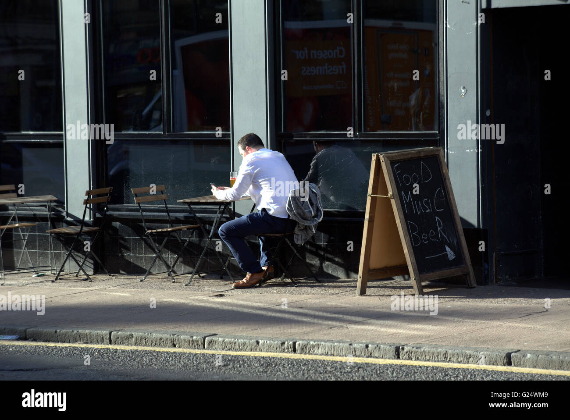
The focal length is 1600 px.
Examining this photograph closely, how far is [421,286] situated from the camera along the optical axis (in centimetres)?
1672

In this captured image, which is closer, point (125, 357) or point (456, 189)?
point (125, 357)

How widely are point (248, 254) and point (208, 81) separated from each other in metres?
3.30

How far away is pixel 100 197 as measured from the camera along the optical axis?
21.1 m

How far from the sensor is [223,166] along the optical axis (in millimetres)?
20984

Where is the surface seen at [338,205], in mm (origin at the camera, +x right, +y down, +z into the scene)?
(661, -51, 19687)

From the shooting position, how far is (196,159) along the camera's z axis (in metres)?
21.3

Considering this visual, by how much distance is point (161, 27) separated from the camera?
70.7 ft

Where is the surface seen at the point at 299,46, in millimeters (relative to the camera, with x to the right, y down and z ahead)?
(177, -2031, 19906)

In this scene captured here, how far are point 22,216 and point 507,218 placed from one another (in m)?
8.10

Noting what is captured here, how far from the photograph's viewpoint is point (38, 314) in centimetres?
1655

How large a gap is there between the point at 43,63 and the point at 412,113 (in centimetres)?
687

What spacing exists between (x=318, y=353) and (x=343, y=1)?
7.36 m

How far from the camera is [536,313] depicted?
14859 mm

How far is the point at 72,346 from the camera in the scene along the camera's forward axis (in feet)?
46.4

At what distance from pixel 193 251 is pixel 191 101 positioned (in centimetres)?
202

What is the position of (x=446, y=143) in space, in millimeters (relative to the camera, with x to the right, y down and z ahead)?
(1834, -761, 18219)

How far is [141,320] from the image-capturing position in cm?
1541

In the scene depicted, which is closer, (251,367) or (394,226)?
(251,367)

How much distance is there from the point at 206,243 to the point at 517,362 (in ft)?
30.9
